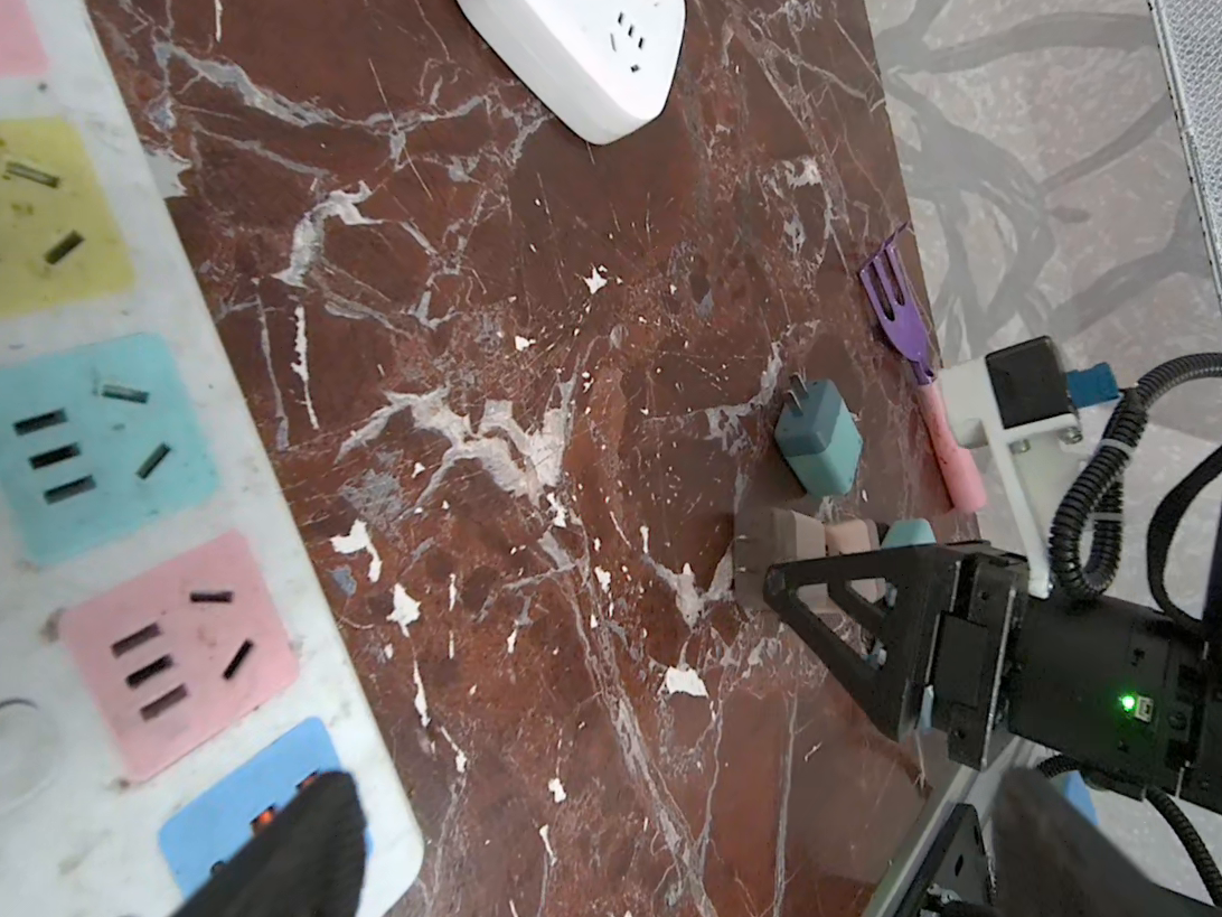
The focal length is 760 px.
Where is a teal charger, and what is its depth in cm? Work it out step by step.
Position in the image: (820, 439)
Endpoints: (791, 391), (849, 490)
Span in pixels = √((849 - 791)² + (490 - 391)²) = 115 px
Real span ≈ 5.8 cm
Depth = focal length × real span / span in pixels = 760 × 5.8 / 115 = 38.3 cm
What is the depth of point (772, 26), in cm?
49.0
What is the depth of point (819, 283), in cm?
47.5
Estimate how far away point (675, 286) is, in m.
0.354
